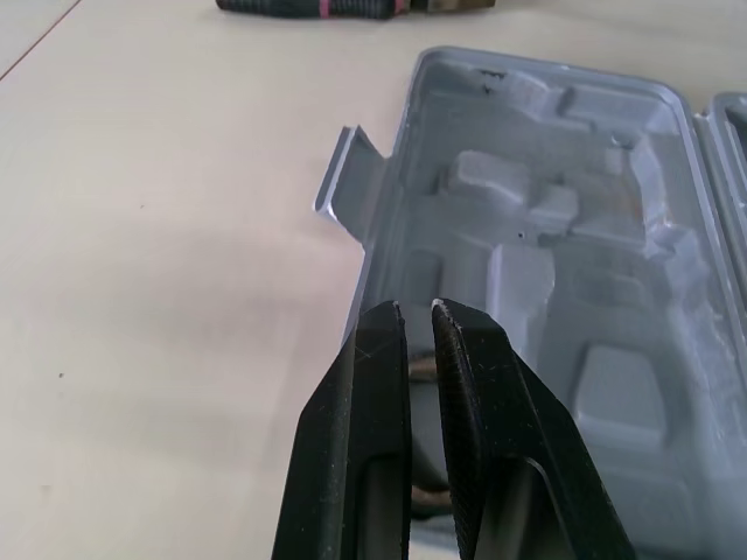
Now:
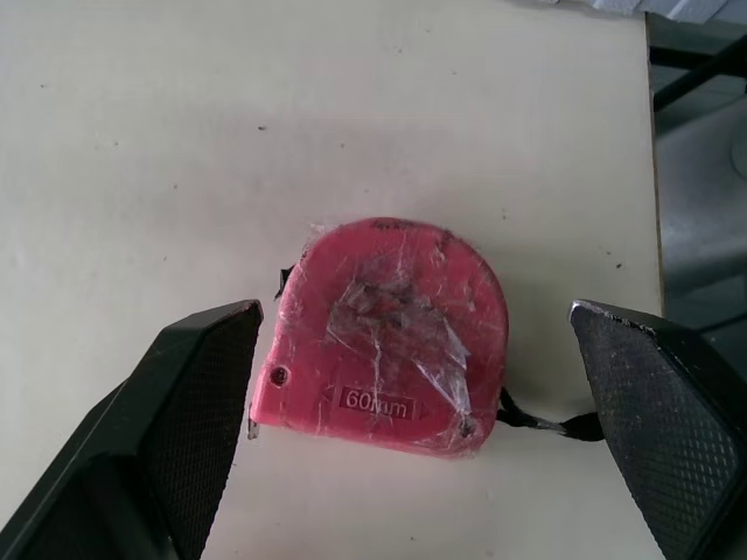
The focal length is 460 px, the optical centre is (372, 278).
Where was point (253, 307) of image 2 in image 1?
on the gripper
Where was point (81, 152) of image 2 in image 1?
out of view
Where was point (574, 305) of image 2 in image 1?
on the gripper
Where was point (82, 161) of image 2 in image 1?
out of view
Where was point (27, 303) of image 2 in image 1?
out of view
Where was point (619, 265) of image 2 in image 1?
out of view
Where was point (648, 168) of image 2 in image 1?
out of view
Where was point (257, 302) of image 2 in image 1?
on the gripper
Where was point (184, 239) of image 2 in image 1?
out of view
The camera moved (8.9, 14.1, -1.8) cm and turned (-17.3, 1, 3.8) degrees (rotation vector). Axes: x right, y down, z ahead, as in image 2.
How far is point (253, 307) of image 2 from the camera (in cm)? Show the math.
In image 1: it moves with the camera, so can't triangulate
Estimated depth ≈ 9.9 cm
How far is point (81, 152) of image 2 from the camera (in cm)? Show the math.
In image 1: out of view, so can't triangulate
Estimated depth ≈ 13.4 cm
